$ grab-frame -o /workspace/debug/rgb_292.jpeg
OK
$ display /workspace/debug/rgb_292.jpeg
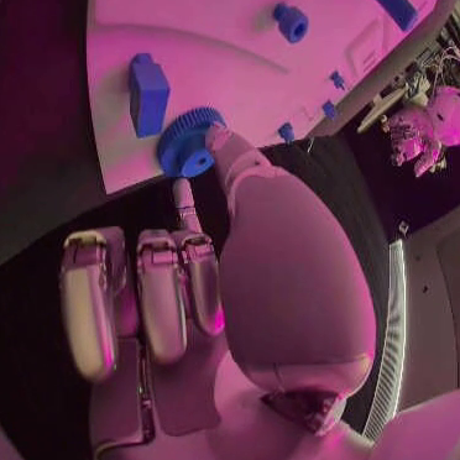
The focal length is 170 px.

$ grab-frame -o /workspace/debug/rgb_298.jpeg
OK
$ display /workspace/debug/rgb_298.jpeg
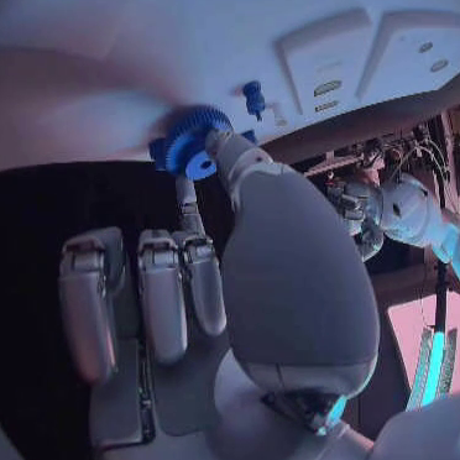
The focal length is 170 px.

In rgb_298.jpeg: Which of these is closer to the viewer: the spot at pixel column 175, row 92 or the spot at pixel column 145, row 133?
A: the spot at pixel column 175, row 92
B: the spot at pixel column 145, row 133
A
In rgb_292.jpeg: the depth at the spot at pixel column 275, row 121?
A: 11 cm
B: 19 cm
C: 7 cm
B
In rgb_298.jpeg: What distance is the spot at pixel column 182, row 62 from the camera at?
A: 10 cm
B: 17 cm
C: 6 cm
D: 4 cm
C
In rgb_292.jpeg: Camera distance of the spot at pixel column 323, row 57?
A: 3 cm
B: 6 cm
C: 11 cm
C
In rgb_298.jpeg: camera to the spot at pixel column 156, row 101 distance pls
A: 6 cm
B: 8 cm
B
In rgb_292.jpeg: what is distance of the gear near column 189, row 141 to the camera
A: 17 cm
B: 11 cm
B
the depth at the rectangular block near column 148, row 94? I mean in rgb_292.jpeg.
5 cm
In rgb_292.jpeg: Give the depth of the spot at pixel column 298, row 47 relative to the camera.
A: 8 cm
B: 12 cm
A
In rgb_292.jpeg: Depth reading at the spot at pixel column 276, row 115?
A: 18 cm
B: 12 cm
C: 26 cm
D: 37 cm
A
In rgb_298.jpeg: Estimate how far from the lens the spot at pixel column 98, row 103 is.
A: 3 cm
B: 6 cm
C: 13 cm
B
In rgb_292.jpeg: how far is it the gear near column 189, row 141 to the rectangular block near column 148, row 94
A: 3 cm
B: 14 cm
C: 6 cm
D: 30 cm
C
